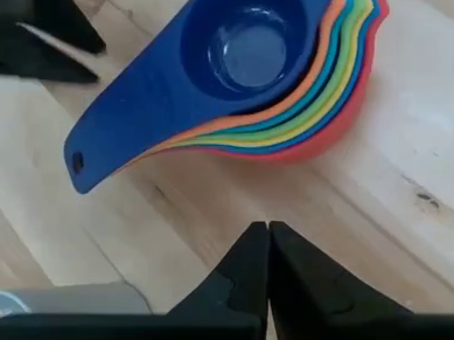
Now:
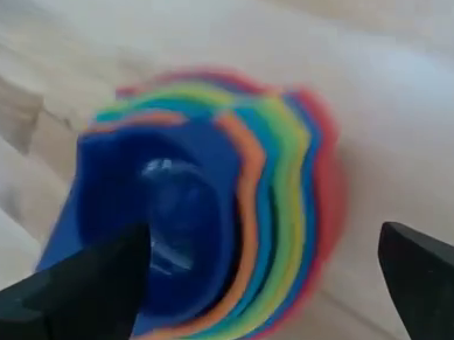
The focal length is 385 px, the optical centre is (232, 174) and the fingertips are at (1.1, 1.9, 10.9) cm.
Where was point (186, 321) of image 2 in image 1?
[250, 110]
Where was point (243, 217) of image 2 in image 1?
[321, 37]
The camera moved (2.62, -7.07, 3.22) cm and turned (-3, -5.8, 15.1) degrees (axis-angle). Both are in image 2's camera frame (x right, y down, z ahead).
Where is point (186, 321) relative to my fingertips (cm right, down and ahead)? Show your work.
Match in image 1: (250, 110)
Lens distortion: small
With the camera's turn undone = (250, 110) rotated by (3, 5.8, -15.1) degrees = (269, 81)
Parallax in y = 81 − 321 = -240 px
Pixels from centre = 81 − 174 = -93 px
Depth = (focal length × move down − pixels from centre × move ahead) / parallax = (385 × (-7.07) − (-93) × 3.22) / (-240) = (-2721.95 − (-299.46)) / (-240) = -2422.49 / (-240) = 10.1 cm
Right of the camera = (x − centre x) × depth / focal length = (186 − 232) × 10.1 / 385 = -1.2 cm
Down from the camera = (y − centre y) × depth / focal length = (321 − 174) × 10.1 / 385 = 3.9 cm
Offset = (right, down, depth) − fingertips = (-1.2, 3.9, 10.1) − (1.1, 1.9, 10.9) = (-2.3, 2.0, -0.8) cm
Would closing now pinch that exact spot? maybe
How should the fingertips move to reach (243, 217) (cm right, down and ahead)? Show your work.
Match in image 1: (321, 37)
Lens distortion: small
With the camera's turn undone = (321, 37) rotated by (3, 5.8, -15.1) degrees = (321, -14)
Parallax in y = -14 − 217 = -231 px
Pixels from centre = -14 − 174 = -188 px
Depth = (focal length × move down − pixels from centre × move ahead) / parallax = (385 × (-7.07) − (-188) × 3.22) / (-231) = (-2721.95 − (-605.36)) / (-231) = -2116.59 / (-231) = 9.2 cm
Right of the camera = (x − centre x) × depth / focal length = (243 − 232) × 9.2 / 385 = 0.3 cm
Down from the camera = (y − centre y) × depth / focal length = (217 − 174) × 9.2 / 385 = 1.0 cm
Offset = (right, down, depth) − fingertips = (0.3, 1.0, 9.2) − (1.1, 1.9, 10.9) = (-0.8, -0.9, -1.7) cm
Would closing now pinch that exact spot? maybe
